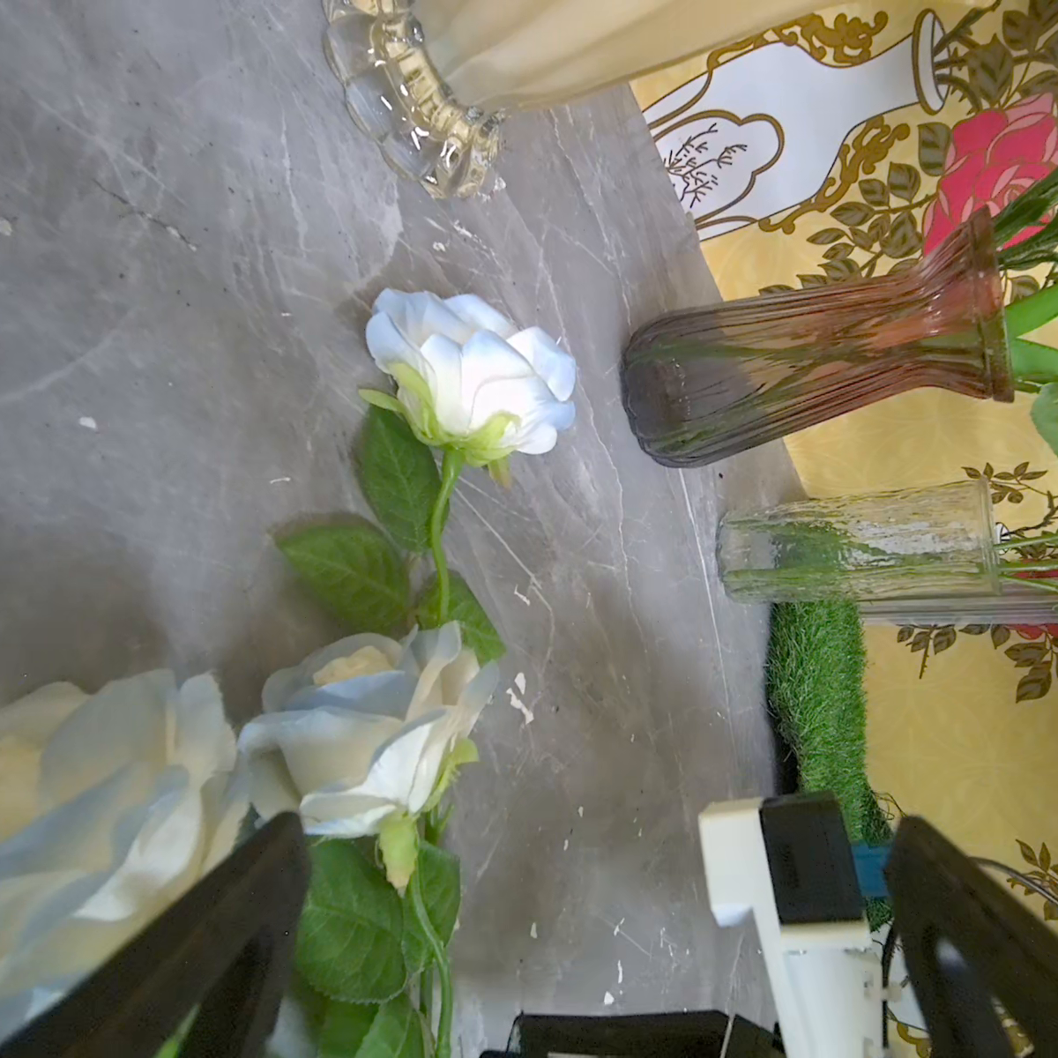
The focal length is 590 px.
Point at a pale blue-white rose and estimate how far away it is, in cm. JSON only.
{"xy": [487, 380], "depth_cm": 22.4}
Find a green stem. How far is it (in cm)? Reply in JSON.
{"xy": [451, 453], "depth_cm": 24.2}
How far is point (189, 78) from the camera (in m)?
0.199
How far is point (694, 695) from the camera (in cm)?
44.4
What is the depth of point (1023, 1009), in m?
0.066
